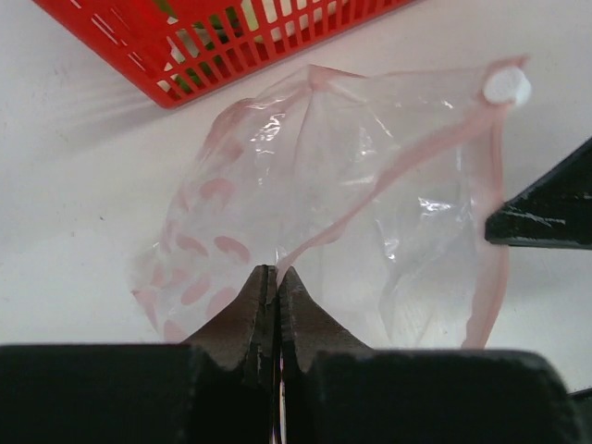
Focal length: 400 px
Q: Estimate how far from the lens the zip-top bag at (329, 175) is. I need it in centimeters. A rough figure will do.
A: Maybe 36 centimeters.
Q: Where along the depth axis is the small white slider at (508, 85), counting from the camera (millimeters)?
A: Estimated at 389 millimeters.
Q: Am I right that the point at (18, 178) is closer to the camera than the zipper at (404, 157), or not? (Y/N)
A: N
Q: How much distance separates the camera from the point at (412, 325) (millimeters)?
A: It's 343 millimeters away.
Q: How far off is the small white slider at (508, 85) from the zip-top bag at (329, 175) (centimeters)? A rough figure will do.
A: Around 20 centimeters.
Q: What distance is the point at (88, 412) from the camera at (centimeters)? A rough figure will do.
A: Depth: 3 centimeters.
